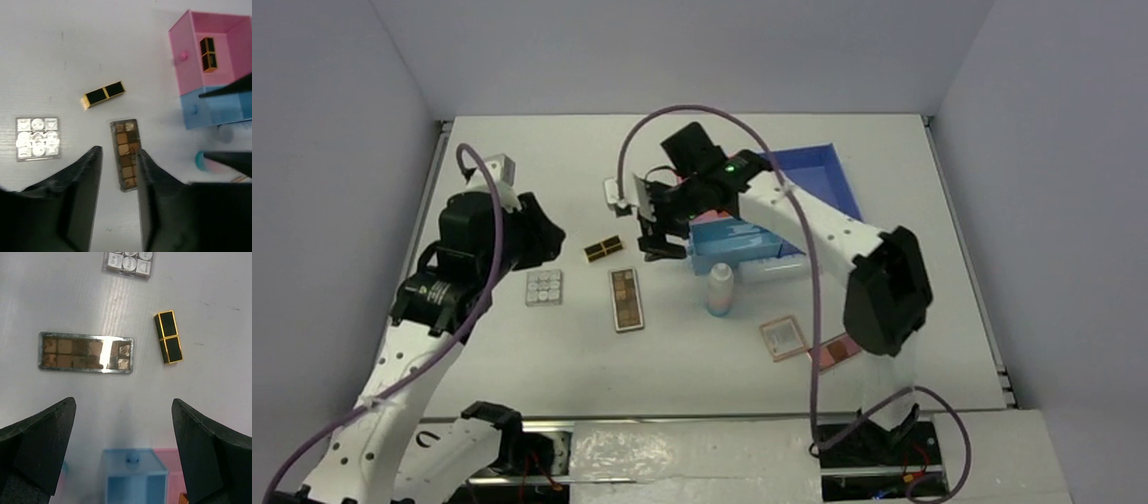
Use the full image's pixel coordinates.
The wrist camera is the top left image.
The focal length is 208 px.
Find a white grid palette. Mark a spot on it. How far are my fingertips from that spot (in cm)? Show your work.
Where the fingertips would meet: pixel (117, 151), depth ≈ 14.9 cm
White grid palette: pixel (37, 138), depth ≈ 33.6 cm
Ahead = object depth - fingertip depth = 33.6 - 14.9 = 18.7 cm
Right of the fingertips ≈ -13.8 cm
Down from the fingertips ≈ 0.0 cm
Straight-line distance = √(ahead² + right² + down²) = √(18.7² + (-13.8)² + 0.0²) = 23.2 cm
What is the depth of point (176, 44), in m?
0.43
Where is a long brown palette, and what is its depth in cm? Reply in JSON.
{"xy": [126, 153], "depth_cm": 38.4}
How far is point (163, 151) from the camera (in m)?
0.42
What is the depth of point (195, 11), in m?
0.39
